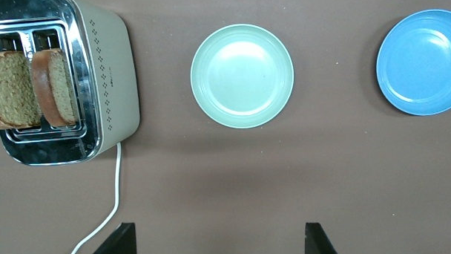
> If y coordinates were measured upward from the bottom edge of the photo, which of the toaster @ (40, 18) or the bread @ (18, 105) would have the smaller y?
the bread
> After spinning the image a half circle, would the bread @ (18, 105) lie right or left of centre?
right
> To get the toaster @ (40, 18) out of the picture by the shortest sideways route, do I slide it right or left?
left
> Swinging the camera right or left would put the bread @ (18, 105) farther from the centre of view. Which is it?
right
